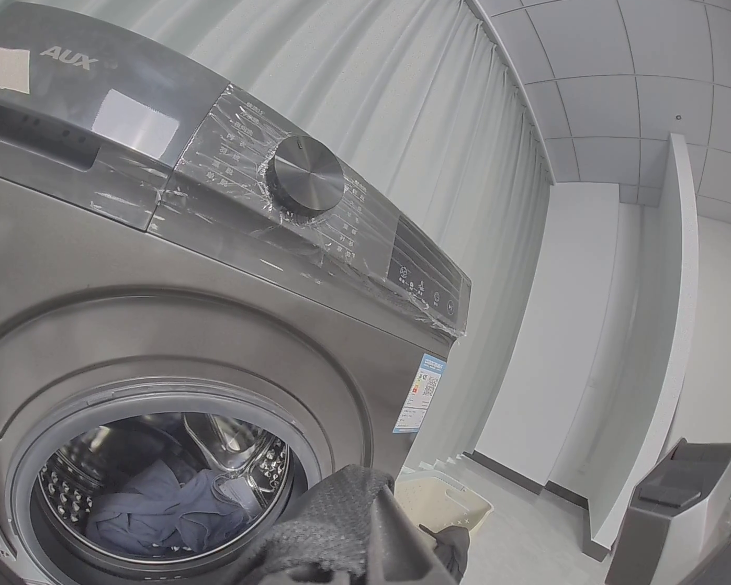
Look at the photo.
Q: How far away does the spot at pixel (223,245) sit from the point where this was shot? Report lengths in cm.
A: 16.6 cm
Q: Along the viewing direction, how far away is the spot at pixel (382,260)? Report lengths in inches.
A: 10.1 in
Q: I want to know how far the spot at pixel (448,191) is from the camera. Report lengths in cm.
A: 123.5 cm
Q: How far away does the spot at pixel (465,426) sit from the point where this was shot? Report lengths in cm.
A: 187.3 cm
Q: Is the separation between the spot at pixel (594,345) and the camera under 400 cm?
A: yes
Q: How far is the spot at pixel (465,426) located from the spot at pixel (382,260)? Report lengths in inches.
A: 81.6 in
